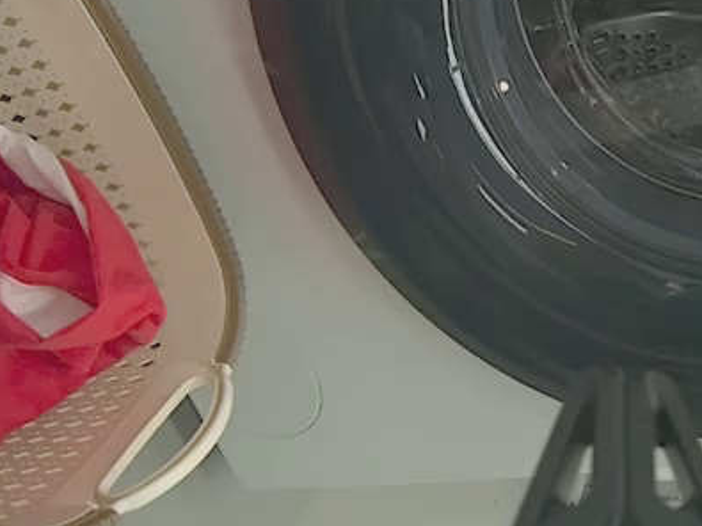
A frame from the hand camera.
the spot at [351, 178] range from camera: 18.4 in
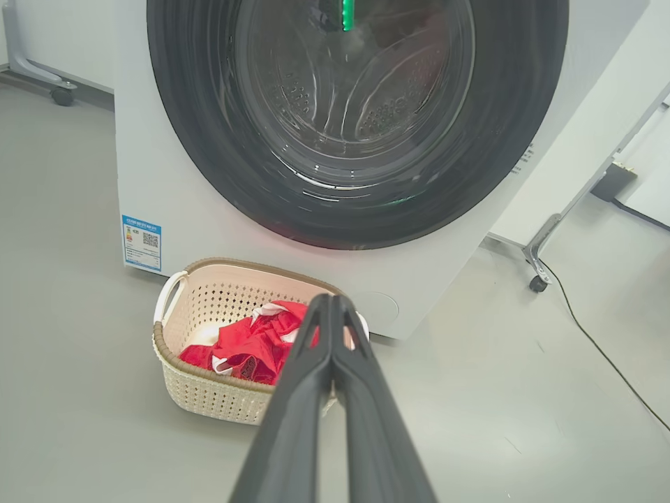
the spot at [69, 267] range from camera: 20.3 in
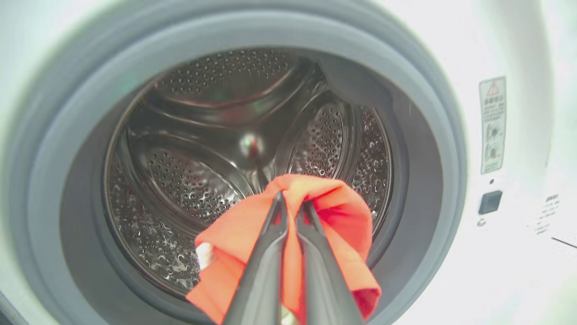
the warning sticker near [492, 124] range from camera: 6.8 in
